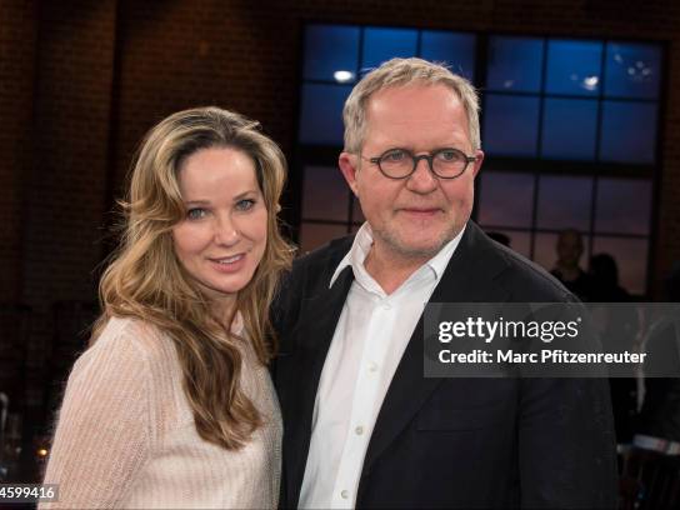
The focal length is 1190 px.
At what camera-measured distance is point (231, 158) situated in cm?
225

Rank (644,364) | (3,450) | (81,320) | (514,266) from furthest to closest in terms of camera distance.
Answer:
(81,320) > (644,364) > (3,450) > (514,266)

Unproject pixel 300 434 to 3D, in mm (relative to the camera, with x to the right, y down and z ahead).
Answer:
(-73, 333, 2208)

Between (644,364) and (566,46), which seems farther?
(566,46)

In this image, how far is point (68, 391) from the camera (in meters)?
2.10

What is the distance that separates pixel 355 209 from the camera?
10.2 meters

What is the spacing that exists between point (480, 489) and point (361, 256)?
548 millimetres

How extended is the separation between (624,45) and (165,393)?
337 inches

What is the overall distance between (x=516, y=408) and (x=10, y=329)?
785 centimetres

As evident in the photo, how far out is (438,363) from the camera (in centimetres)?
212

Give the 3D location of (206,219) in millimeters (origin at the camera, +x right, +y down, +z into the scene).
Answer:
(-249, -67, 2228)

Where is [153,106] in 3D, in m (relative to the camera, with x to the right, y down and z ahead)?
(-1.57, -1.25, 10.04)

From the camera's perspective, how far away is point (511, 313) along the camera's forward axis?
210 centimetres

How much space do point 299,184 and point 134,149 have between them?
4.63ft

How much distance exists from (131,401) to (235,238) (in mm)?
366

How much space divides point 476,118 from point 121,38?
325 inches

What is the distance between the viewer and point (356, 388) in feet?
7.16

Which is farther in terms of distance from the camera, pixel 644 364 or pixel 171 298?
pixel 644 364

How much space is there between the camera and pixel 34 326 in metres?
9.83

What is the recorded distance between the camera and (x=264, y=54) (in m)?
10.0

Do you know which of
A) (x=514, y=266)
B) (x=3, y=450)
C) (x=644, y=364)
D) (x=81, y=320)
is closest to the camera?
(x=514, y=266)

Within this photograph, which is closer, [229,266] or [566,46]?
[229,266]

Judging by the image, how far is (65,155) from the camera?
9.67 meters
